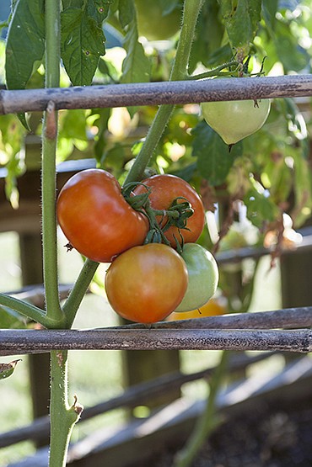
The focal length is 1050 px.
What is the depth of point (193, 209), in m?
0.856
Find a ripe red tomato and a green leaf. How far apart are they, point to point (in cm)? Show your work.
Ripe red tomato: pixel (99, 216), depth ≈ 79.6 cm
Green leaf: pixel (135, 58), depth ≈ 104.3 cm
Gap in the image plane ≈ 16.3 cm
Depth gap = 104.3 - 79.6 = 24.7 cm
Total distance = √(gap in the image plane² + depth gap²) = √(16.3² + 24.7²) = 29.6 cm
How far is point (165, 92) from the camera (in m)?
0.736
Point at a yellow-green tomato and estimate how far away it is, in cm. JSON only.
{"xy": [198, 277], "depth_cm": 84.0}
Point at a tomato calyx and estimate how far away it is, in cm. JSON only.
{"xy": [165, 215], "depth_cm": 83.5}
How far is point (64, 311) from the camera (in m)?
0.844
